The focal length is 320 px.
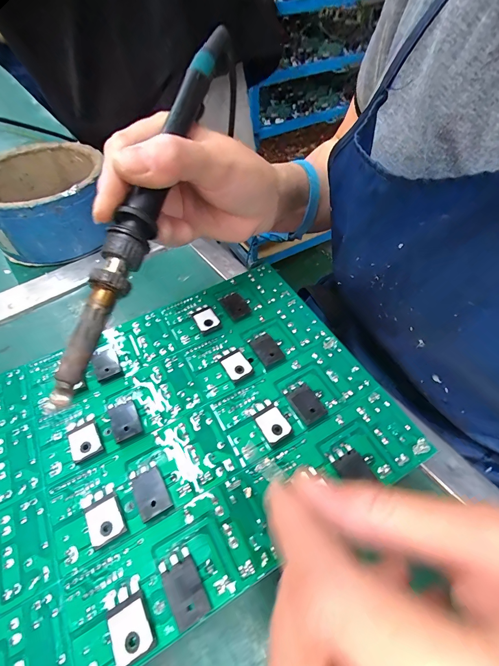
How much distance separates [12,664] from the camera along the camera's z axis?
0.13 meters

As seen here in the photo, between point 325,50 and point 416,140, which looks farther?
point 325,50

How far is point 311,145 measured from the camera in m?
1.13

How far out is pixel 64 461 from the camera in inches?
6.82

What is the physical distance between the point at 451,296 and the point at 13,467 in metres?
0.25

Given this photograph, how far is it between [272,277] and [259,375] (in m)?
0.09

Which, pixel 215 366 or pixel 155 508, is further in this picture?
pixel 215 366

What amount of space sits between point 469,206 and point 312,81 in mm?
1167

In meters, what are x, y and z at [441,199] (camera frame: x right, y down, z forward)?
(0.084, -0.059, 0.139)

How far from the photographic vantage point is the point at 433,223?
0.15m

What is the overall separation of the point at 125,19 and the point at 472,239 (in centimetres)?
43.2

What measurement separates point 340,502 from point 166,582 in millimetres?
91

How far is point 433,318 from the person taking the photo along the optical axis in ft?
0.57

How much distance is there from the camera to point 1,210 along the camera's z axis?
25.3cm

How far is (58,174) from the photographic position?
34.0cm

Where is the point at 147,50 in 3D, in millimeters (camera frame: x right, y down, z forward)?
(-128, -356, 397)

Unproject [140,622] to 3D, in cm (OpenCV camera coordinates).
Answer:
(-4.5, 11.9, 12.9)

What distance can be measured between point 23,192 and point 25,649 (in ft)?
1.27

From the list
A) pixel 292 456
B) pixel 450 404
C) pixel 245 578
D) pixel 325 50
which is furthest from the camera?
pixel 325 50

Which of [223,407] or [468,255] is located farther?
[223,407]

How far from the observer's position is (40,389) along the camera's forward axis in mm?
200

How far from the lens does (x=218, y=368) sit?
0.20m

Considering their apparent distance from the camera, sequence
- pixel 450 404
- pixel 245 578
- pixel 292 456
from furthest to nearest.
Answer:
pixel 450 404 > pixel 292 456 > pixel 245 578
